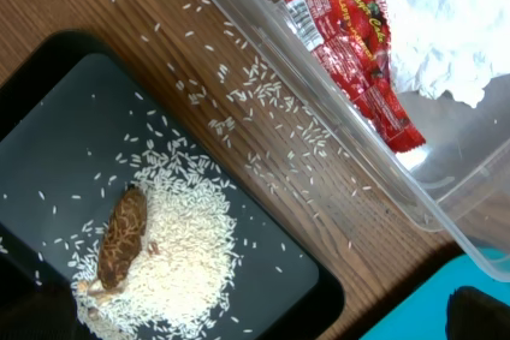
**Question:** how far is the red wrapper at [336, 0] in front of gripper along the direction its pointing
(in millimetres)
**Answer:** Roughly 195 mm

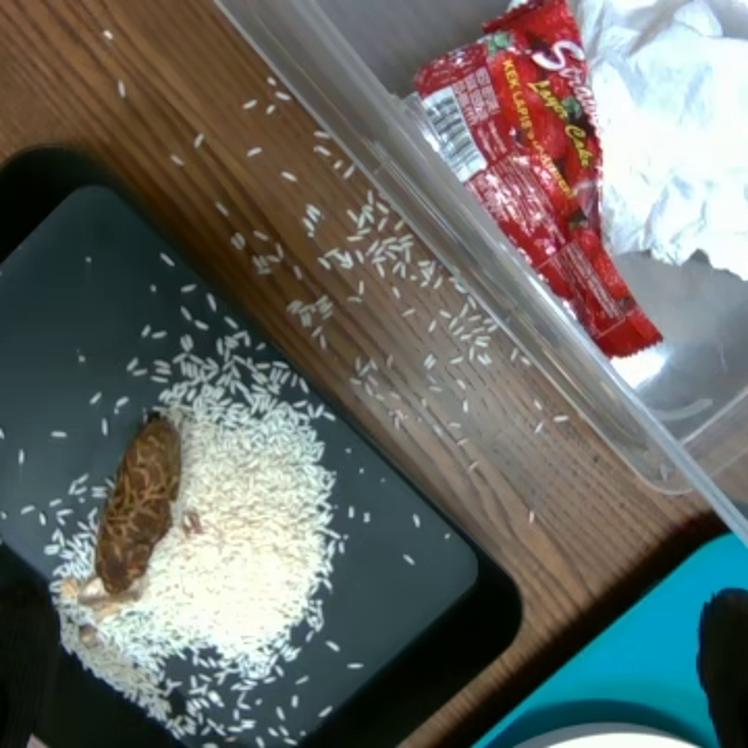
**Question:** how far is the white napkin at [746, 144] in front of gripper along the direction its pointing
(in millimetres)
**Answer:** Roughly 177 mm

